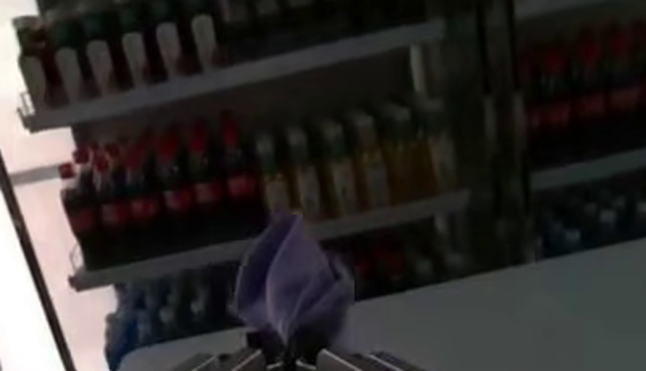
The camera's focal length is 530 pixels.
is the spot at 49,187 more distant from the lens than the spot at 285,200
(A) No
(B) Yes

(B)

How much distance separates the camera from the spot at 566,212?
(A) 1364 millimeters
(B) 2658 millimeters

(A)

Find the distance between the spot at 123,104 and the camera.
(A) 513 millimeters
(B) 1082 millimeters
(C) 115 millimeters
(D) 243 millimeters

(B)

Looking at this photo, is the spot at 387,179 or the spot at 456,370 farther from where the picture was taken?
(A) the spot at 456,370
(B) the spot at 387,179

(B)

